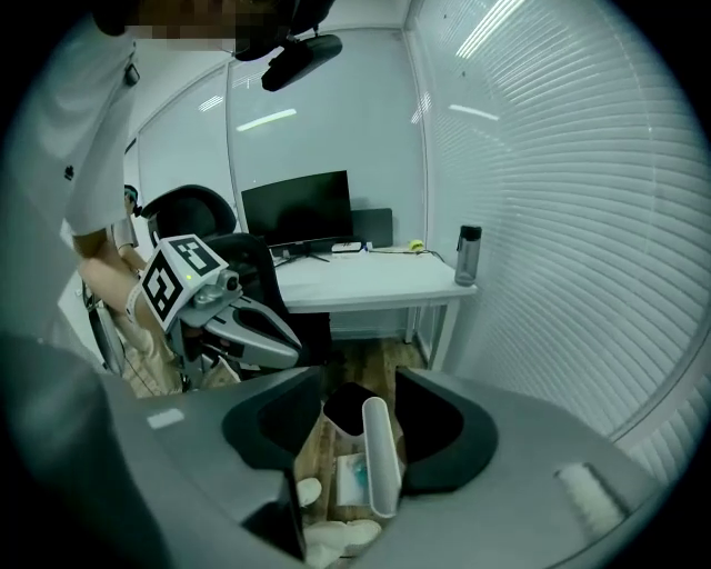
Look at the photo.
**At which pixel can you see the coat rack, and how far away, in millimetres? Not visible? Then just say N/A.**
N/A

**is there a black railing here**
no

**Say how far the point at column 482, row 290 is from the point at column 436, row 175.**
approximately 712 millimeters

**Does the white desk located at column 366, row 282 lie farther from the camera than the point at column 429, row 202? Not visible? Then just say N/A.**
no

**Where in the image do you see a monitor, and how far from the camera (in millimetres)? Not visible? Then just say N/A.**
column 294, row 211, 852 millimeters

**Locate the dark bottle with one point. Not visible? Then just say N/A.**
column 468, row 257

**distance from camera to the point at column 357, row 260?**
approximately 870 millimeters

